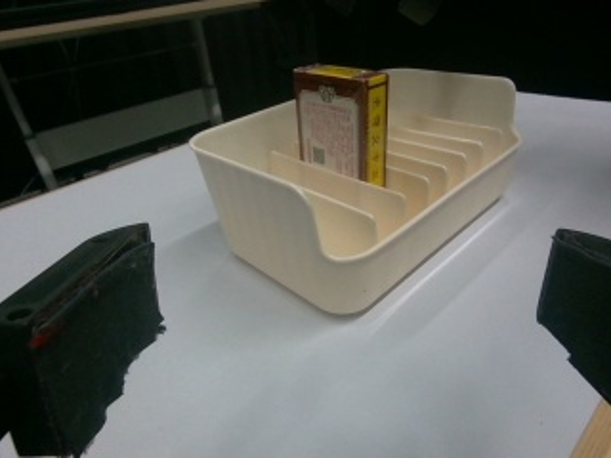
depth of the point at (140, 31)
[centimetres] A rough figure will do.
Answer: I'd say 162 centimetres.
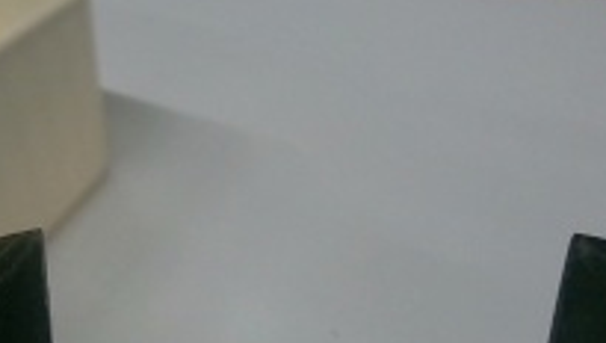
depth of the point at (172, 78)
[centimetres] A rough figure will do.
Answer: I'd say 34 centimetres.
